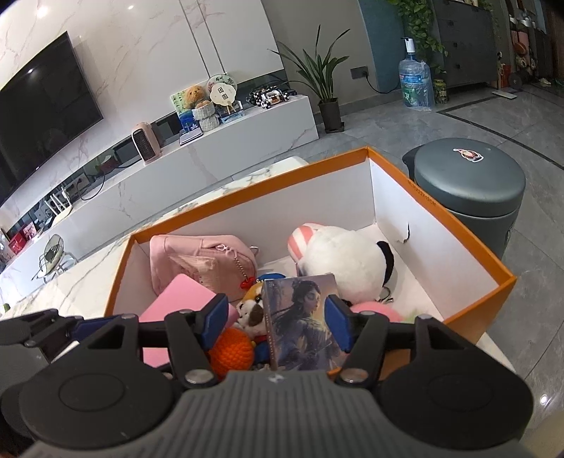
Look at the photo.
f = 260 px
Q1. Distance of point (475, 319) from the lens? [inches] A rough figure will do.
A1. 5in.

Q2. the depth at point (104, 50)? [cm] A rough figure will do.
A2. About 105cm from the camera.

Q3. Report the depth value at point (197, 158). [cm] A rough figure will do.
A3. That's 146cm.

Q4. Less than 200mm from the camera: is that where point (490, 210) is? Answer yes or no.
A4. No.

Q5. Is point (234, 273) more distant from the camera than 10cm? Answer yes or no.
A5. Yes.

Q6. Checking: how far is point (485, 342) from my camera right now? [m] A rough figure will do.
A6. It's 0.18m away.

